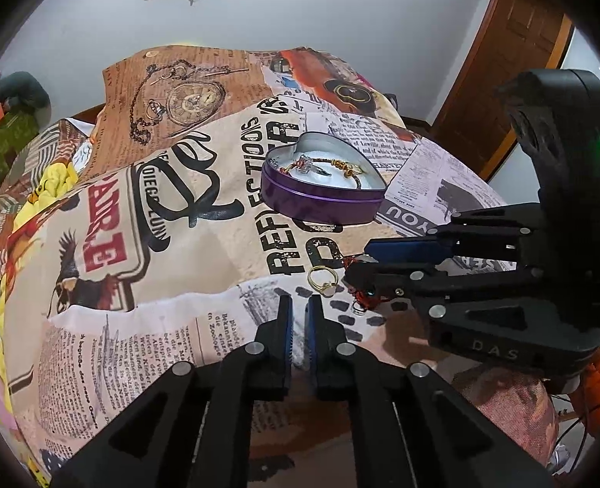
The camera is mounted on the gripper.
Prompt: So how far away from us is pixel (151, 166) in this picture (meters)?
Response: 0.187 m

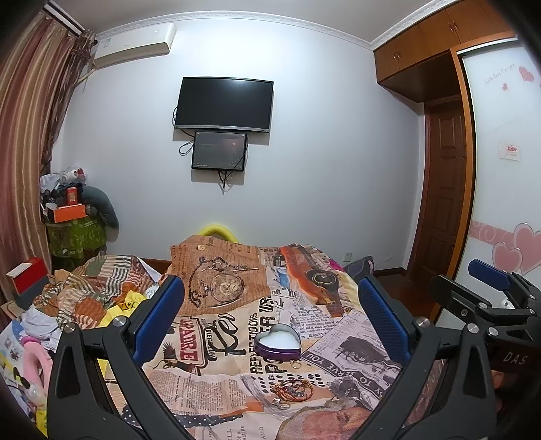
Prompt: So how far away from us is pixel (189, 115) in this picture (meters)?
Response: 1.322 m

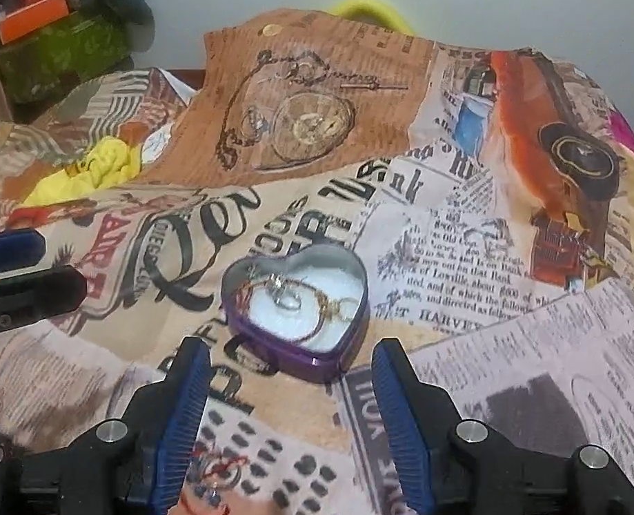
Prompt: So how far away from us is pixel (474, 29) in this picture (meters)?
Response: 1.192 m

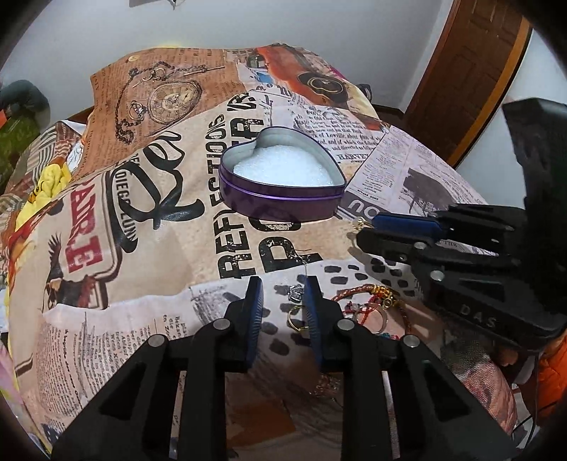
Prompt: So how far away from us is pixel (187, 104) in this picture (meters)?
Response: 0.377 m

